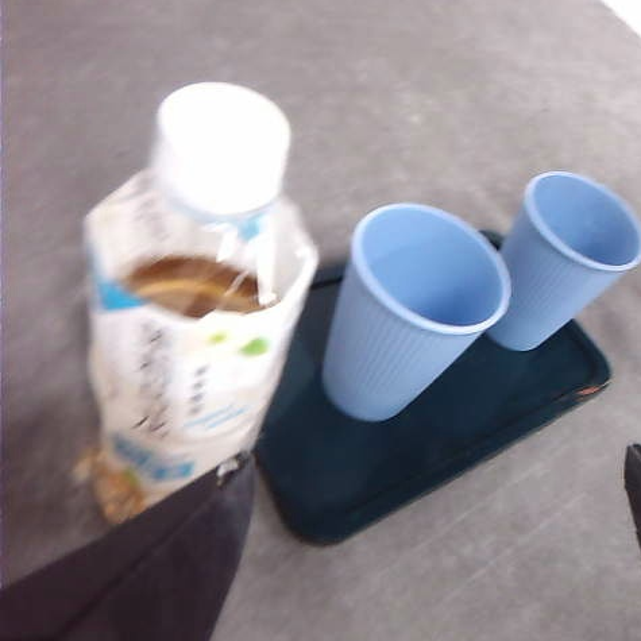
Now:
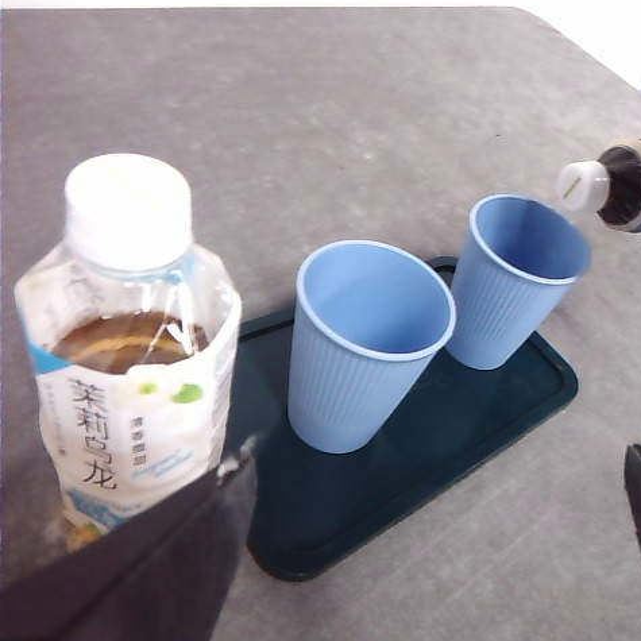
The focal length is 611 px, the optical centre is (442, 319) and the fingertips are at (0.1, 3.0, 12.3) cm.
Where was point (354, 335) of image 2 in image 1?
[408, 302]
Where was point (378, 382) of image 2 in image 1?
[425, 354]
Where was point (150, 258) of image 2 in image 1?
[236, 202]
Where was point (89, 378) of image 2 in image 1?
[160, 321]
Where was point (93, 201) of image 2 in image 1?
[187, 135]
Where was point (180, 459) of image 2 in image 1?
[233, 413]
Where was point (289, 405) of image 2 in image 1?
[324, 366]
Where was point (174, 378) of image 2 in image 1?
[246, 329]
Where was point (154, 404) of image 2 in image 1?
[221, 354]
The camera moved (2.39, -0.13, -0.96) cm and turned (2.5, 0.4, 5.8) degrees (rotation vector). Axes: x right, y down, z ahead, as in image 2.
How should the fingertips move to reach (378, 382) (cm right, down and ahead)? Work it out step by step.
Match in image 1: (425, 354)
Lens distortion: small
Without the rotation = (425, 354) rotated by (-2.5, -0.4, -5.8) degrees = (426, 383)
Disparity in x = 426 - 378 = 48 px
Pixels from centre = 426 - 442 = -16 px
Depth = (focal length * move right - pixels from centre * move ahead) / disparity = (611 * 2.39 - (-16) * (-0.96)) / 48 = (1460.29 - 15.36) / 48 = 1444.93 / 48 = 30.1 cm
Right of the camera = (x - centre x) * depth / focal length = (378 - 442) * 30.1 / 611 = -3.2 cm
Down from the camera = (y - centre y) * depth / focal length = (382 - 319) * 30.1 / 611 = 3.1 cm
Offset = (right, down, depth) - fingertips = (-3.2, 3.1, 30.1) - (0.1, 3.0, 12.3) = (-3.3, 0.1, 17.8) cm
Between the fingers? no
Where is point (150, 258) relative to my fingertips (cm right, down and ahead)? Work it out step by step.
Match in image 1: (236, 202)
Lens distortion: small
Without the rotation = (236, 202) rotated by (-2.5, -0.4, -5.8) degrees = (223, 251)
Disparity in x = 223 - 150 = 73 px
Pixels from centre = 223 - 442 = -219 px
Depth = (focal length * move right - pixels from centre * move ahead) / disparity = (611 * 2.39 - (-219) * (-0.96)) / 73 = (1460.29 - 210.24) / 73 = 1250.05 / 73 = 17.1 cm
Right of the camera = (x - centre x) * depth / focal length = (150 - 442) * 17.1 / 611 = -8.2 cm
Down from the camera = (y - centre y) * depth / focal length = (258 - 319) * 17.1 / 611 = -1.7 cm
Offset = (right, down, depth) - fingertips = (-8.2, -1.7, 17.1) - (0.1, 3.0, 12.3) = (-8.3, -4.7, 4.8) cm
Between the fingers? no
